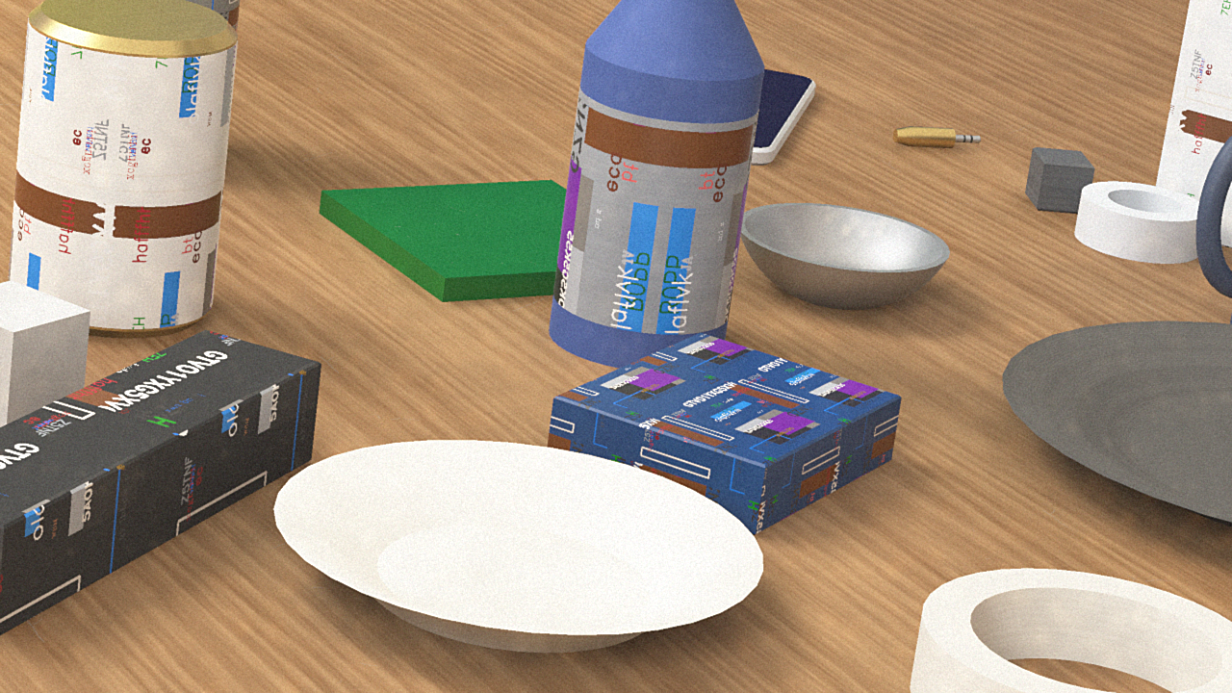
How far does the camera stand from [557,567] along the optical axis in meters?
1.140

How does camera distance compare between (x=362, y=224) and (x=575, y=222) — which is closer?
(x=575, y=222)

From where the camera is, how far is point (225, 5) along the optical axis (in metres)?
1.471

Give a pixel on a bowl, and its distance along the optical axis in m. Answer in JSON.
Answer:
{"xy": [841, 253], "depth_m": 1.476}

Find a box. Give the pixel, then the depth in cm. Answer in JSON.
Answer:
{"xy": [731, 425], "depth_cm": 122.0}

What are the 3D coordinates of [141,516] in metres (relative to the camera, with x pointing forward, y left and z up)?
(1.109, 0.145, -0.052)

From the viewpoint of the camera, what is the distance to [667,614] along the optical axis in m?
1.098

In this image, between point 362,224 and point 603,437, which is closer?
point 603,437

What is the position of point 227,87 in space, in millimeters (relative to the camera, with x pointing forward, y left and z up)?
(1291, 138, 92)

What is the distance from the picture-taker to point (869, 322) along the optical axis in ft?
4.667

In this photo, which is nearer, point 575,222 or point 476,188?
point 575,222

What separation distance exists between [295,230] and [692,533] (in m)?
0.341

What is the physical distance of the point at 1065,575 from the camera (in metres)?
1.134

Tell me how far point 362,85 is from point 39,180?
1.263 feet

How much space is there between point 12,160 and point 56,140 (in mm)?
211

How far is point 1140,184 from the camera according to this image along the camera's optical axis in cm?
159.1

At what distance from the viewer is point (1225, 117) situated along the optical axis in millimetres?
1571

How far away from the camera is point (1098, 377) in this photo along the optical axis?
4.455 ft
